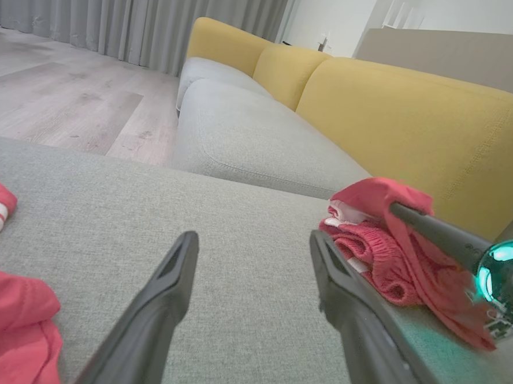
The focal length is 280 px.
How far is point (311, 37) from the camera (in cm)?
231.4
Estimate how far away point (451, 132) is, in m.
0.700
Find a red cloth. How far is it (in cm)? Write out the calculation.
Pixel: (417, 277)
Edges: (349, 187), (484, 326)
Span in pixels = √((484 - 349)² + (326 - 187)²) = 194 px
Actual span ≈ 17.1 cm
Depth = focal length × actual span / span in pixels = 280 × 17.1 / 194 = 24.7 cm
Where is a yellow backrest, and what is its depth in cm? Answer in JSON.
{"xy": [440, 133], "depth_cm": 72.8}
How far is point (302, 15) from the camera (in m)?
2.561
